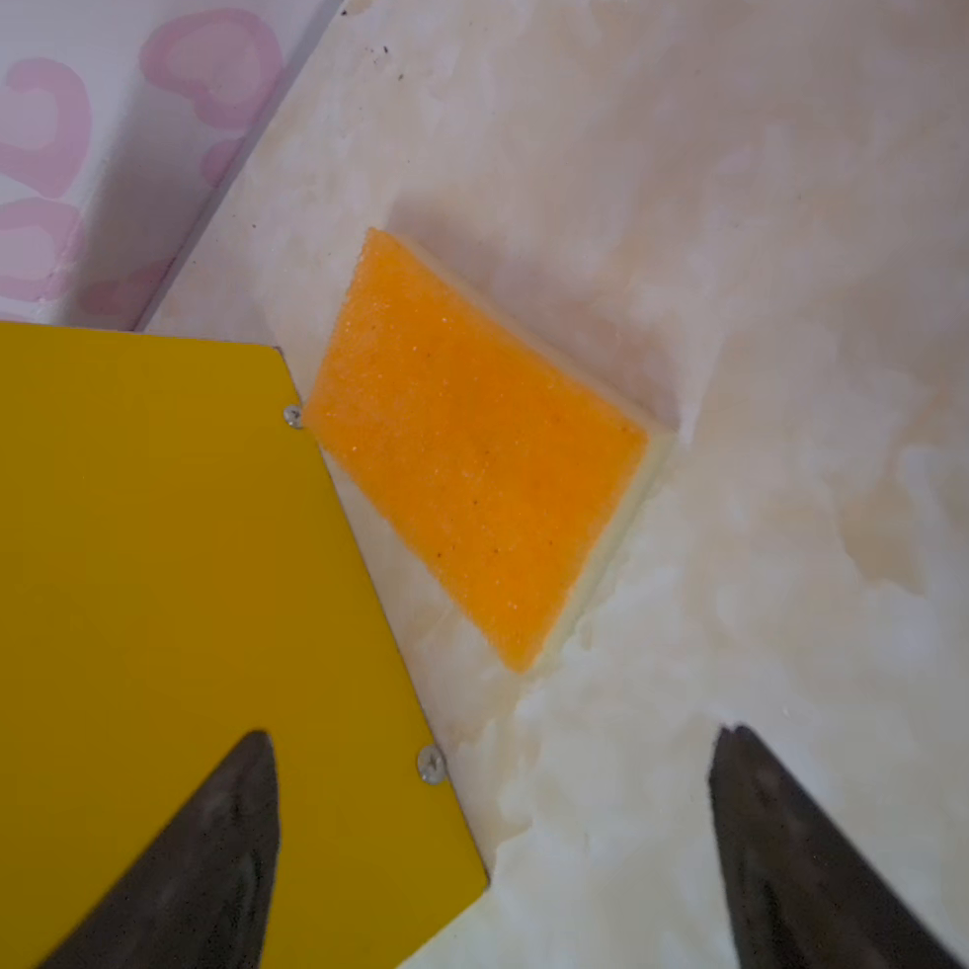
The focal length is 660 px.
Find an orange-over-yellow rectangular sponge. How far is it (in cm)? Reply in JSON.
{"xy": [500, 453], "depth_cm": 17.9}
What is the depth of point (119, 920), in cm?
6.3
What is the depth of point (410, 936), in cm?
17.8
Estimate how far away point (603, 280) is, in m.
0.182
